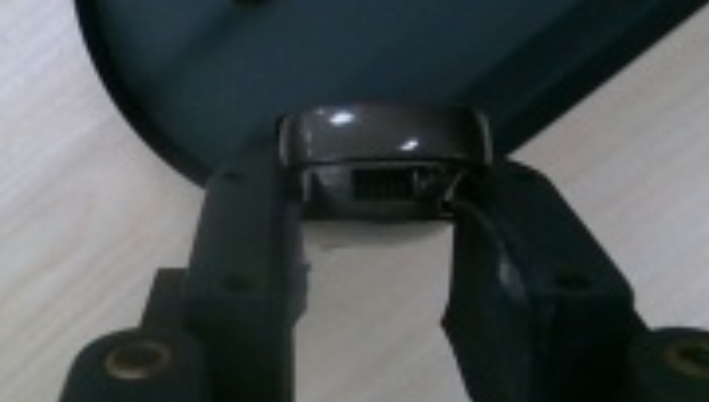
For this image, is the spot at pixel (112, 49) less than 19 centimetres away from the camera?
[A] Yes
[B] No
[B]

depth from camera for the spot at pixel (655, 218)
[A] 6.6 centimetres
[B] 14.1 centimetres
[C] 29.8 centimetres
[C]

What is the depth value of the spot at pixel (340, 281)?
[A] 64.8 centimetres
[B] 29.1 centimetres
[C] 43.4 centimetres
[B]

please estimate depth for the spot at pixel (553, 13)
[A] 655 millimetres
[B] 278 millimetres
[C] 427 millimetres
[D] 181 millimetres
[B]

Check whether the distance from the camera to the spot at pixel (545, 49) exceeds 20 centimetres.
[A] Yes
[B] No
[A]

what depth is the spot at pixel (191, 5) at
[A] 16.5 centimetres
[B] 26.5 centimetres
[B]

